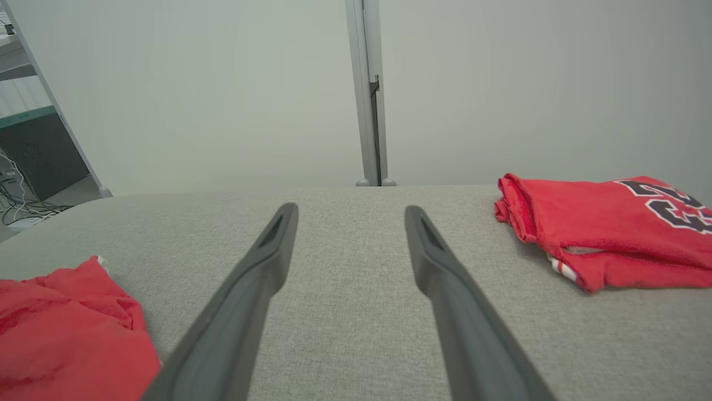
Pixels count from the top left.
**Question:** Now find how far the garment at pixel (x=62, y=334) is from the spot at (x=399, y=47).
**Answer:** About 665 mm

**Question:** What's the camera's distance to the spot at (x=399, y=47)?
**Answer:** About 590 mm

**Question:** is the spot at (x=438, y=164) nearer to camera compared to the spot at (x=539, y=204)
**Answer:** No

